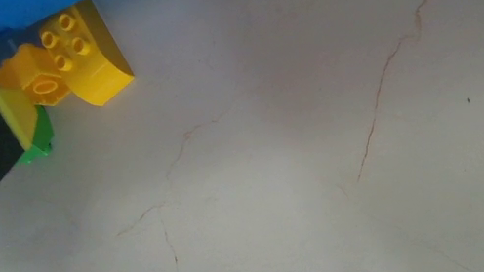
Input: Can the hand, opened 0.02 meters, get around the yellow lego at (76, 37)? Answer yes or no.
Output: no
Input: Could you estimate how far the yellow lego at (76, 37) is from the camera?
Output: 8.6 inches
